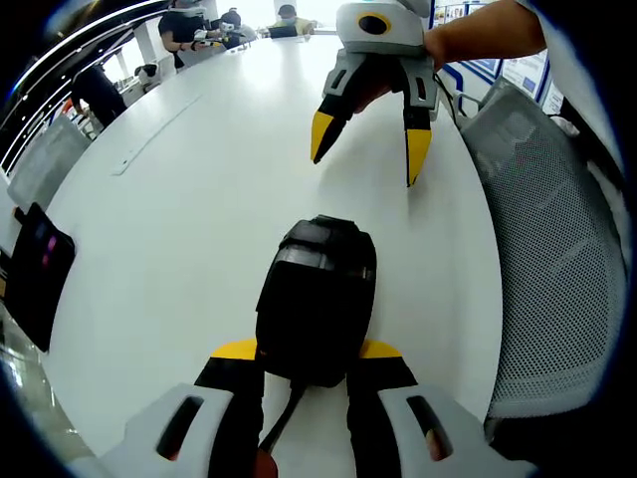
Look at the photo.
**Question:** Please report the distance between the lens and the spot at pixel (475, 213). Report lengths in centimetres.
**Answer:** 19.1 cm

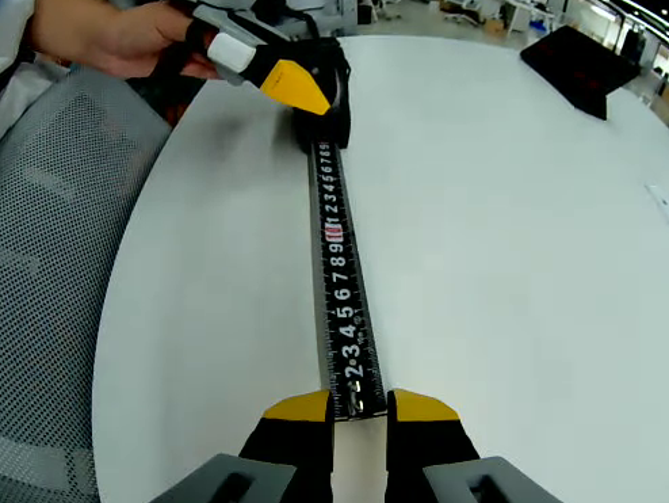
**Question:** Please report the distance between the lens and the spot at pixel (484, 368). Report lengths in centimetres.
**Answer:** 12.6 cm

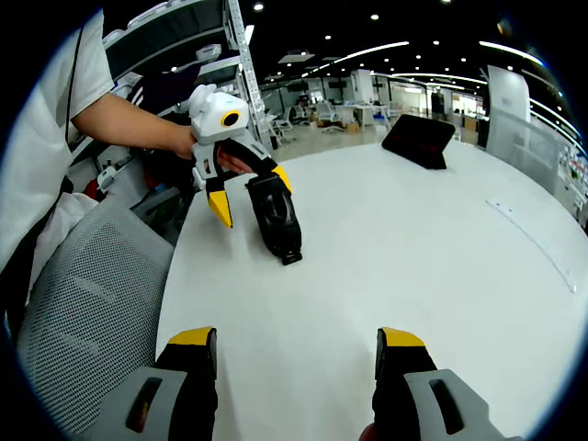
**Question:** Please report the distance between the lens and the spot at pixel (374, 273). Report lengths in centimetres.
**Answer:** 19.2 cm

